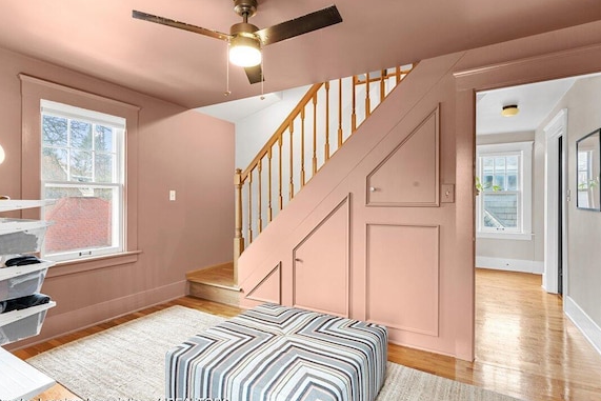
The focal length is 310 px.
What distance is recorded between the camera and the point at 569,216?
3400 millimetres

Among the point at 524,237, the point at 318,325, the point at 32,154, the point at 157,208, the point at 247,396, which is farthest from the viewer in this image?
the point at 524,237

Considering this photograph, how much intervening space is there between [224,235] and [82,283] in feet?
6.66

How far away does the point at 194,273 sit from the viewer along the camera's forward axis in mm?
4134

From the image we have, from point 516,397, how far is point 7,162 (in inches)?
157

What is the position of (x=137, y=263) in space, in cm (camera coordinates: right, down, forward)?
(-180, 70, 345)

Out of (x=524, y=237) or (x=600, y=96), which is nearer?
(x=600, y=96)

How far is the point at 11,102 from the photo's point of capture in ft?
8.02

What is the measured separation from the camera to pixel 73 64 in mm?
2658

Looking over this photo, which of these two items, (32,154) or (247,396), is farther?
(32,154)

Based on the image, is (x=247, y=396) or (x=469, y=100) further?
(x=469, y=100)

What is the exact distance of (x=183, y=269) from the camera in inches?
158

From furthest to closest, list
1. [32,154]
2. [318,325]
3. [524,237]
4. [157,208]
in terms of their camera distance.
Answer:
1. [524,237]
2. [157,208]
3. [32,154]
4. [318,325]

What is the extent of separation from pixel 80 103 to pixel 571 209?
5.02 meters

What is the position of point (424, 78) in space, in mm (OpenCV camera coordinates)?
(1016, -1000, 2580)

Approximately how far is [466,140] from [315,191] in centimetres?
137

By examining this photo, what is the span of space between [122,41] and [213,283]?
2661 mm

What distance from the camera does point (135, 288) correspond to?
3.43 m

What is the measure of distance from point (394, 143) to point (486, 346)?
74.6 inches

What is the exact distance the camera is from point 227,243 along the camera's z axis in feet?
15.8

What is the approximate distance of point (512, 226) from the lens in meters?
5.46

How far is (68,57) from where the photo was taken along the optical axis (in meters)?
2.52

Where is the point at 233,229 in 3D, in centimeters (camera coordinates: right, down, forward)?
(-106, 46, 492)
